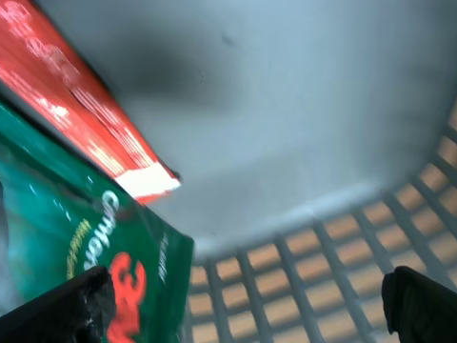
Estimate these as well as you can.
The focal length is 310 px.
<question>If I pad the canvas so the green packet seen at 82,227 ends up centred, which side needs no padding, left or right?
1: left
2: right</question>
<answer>2</answer>
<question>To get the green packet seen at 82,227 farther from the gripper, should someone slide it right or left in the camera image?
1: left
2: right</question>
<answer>1</answer>
